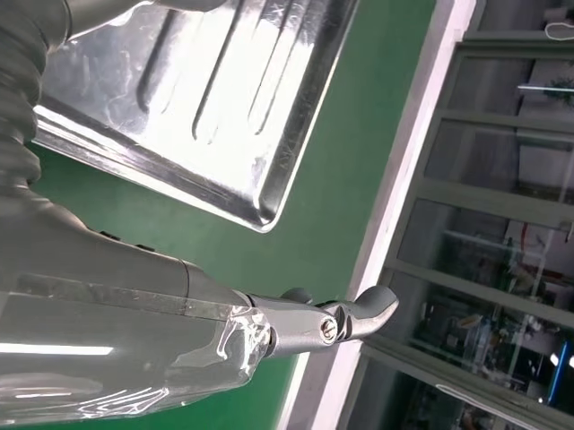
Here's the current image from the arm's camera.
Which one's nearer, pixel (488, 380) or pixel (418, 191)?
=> Closer: pixel (488, 380)
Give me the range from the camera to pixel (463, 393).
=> Pixel (463, 393) sits about 2.20m away.
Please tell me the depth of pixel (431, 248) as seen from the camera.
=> It's about 2.59m away.
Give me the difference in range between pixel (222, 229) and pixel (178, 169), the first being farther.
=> 0.16m.
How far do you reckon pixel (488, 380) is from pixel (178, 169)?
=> It comes to 2.53m.
